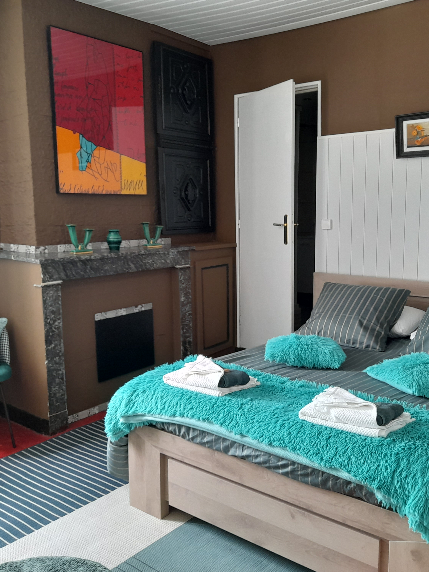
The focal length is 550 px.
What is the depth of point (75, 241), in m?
3.539
